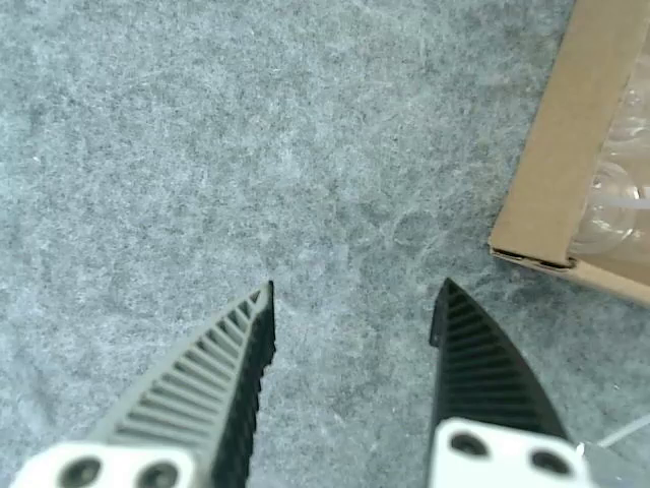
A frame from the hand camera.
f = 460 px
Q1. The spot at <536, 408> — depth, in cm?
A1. 8.5

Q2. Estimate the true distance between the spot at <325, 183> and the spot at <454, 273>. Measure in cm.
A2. 6.2

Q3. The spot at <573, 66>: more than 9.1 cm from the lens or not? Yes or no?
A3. yes

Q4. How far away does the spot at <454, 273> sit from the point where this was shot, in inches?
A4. 7.0

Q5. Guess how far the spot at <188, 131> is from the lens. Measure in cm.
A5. 16.8

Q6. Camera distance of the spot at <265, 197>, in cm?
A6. 17.2

